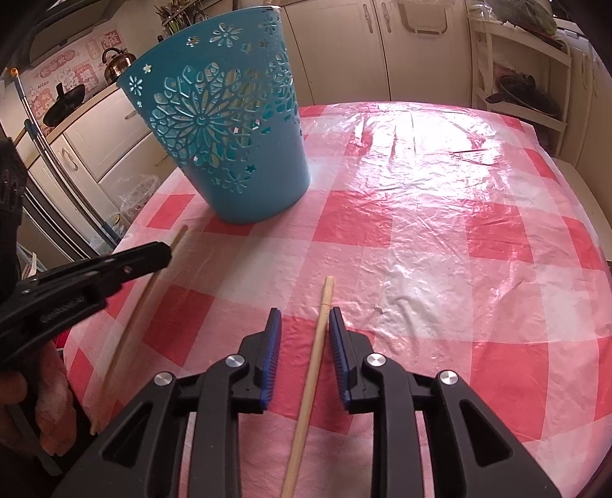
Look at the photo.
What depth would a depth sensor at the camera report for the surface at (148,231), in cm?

24

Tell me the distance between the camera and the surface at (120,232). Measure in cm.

74

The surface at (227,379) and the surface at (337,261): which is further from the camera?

surface at (337,261)

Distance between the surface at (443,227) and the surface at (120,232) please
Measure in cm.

102

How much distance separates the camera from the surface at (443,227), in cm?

15

